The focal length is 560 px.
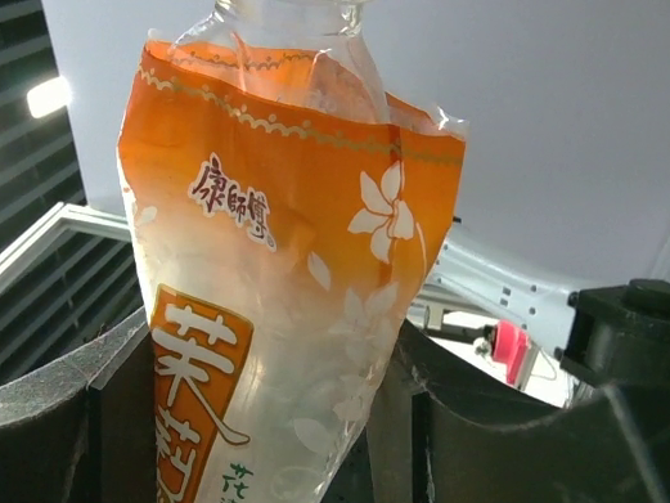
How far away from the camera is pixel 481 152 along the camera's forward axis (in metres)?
0.688

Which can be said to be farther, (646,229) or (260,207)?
(646,229)

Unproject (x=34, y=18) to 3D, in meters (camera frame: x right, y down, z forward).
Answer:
(-1.333, -1.031, 2.334)

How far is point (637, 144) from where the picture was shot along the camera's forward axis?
637 mm

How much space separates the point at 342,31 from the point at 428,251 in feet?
0.129

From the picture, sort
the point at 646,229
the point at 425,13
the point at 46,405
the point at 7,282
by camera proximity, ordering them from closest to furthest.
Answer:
the point at 46,405
the point at 425,13
the point at 646,229
the point at 7,282

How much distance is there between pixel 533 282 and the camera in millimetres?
471

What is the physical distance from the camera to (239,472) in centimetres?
10.7

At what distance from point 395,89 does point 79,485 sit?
2.101ft

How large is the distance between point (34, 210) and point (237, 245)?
294.2cm

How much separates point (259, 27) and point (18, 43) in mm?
2718

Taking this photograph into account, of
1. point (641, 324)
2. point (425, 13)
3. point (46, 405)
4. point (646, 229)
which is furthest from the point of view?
point (646, 229)

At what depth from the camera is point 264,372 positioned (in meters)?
0.098

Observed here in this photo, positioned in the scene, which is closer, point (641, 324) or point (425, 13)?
point (641, 324)

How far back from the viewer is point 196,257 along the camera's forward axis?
0.314 feet

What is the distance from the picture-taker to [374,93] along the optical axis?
0.301 feet

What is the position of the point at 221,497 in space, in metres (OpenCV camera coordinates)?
(-0.022, 0.048, 0.110)

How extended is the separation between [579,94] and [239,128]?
620 millimetres

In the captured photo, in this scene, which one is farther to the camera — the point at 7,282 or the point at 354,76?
the point at 7,282

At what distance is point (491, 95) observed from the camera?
640 millimetres

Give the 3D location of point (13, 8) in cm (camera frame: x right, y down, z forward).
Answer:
(-134.9, -101.9, 220.1)

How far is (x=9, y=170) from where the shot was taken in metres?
2.414

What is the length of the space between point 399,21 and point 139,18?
345 mm
